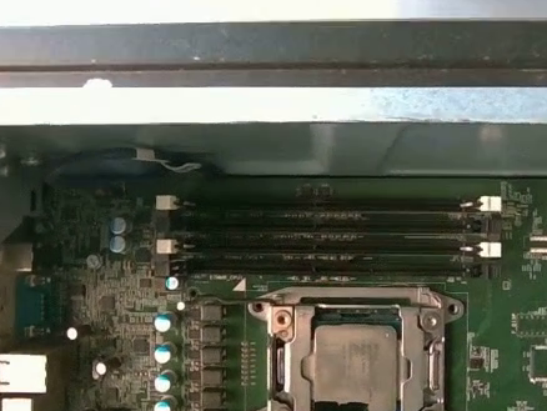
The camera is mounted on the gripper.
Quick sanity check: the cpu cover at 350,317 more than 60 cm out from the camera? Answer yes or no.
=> No.
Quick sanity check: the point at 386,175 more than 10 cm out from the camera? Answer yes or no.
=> Yes.
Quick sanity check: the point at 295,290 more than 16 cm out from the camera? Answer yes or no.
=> Yes.
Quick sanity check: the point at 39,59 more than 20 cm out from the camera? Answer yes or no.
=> No.
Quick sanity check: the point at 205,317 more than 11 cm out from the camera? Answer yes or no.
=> Yes.
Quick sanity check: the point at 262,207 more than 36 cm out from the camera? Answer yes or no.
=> No.
